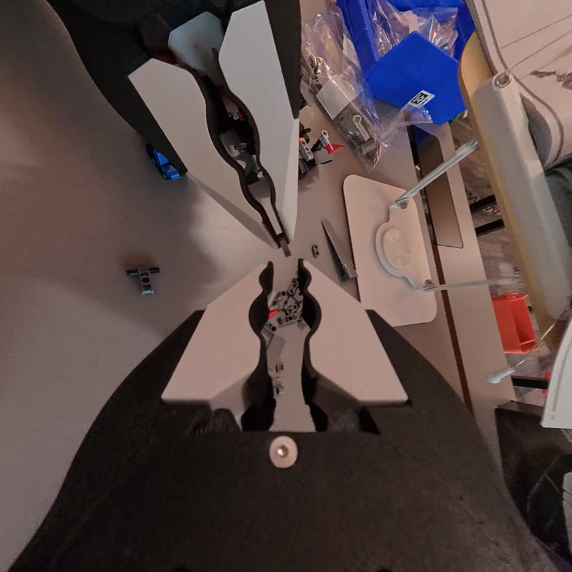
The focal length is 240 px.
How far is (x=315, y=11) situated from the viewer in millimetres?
401

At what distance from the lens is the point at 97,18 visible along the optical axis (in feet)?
0.30

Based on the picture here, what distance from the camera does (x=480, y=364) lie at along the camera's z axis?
0.43 m

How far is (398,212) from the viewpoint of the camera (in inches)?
15.34

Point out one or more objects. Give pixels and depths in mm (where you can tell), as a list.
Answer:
- clear mount [393, 247]
- dark cross-shaped connector [143, 277]: 198 mm
- orange bin [514, 325]: 1658 mm
- long grey tapered panel [339, 250]: 308 mm
- small oval link [315, 250]: 295 mm

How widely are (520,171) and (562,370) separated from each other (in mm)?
163

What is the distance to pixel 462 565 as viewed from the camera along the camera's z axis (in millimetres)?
37

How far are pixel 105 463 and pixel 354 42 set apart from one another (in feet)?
1.85

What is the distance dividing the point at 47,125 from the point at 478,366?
63.9cm

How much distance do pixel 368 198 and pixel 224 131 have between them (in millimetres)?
223

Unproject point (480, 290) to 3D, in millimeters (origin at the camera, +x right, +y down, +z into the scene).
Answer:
(391, 9, 482)

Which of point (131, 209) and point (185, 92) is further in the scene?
point (131, 209)

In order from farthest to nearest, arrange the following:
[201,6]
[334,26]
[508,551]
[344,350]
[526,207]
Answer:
[334,26] → [526,207] → [201,6] → [344,350] → [508,551]

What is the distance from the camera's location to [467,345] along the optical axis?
0.42m

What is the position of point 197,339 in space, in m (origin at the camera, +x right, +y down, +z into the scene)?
(-0.030, 0.018, 0.080)

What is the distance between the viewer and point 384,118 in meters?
0.38

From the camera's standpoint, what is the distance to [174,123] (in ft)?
0.36

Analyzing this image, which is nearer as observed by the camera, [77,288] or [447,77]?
[77,288]
